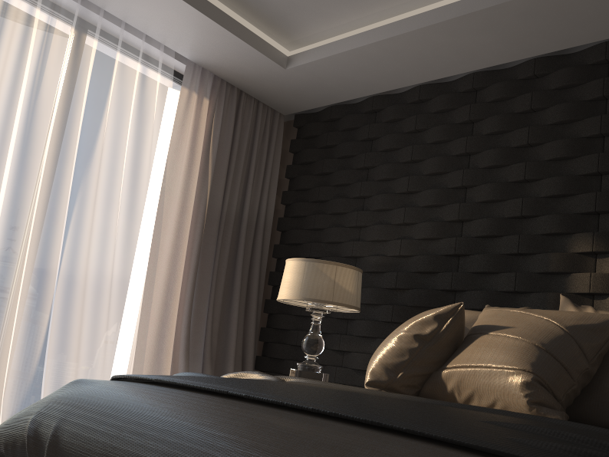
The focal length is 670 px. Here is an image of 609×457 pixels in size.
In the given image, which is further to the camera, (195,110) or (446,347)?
(195,110)

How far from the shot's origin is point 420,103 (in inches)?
166

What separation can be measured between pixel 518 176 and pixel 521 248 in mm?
400

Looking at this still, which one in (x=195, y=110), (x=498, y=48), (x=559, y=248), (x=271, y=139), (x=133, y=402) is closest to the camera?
(x=133, y=402)

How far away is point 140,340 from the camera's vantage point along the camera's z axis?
417 centimetres

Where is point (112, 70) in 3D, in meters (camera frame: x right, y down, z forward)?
(-1.10, -0.91, 4.02)

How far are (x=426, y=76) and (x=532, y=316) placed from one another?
217 cm

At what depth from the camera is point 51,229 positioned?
3734 millimetres

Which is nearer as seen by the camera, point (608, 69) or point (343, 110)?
point (608, 69)

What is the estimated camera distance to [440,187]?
3.93 m

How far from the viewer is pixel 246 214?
4771 millimetres

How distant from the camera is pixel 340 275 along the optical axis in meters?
3.56

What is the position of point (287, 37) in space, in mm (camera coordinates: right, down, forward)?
(-104, -1209, 4301)

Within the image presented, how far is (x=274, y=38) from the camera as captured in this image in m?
4.35

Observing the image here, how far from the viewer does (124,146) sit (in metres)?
4.08

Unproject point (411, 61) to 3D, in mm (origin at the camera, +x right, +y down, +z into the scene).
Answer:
(630, -981, 3933)

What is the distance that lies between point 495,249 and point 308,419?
231 cm

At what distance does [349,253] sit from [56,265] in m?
1.71

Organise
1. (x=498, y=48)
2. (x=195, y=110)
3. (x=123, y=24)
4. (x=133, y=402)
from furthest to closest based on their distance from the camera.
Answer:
(x=195, y=110) > (x=123, y=24) > (x=498, y=48) > (x=133, y=402)

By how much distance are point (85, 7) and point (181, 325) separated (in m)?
1.94

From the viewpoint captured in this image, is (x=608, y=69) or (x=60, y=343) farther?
(x=60, y=343)

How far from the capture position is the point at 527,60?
375cm

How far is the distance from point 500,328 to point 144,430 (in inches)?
50.1
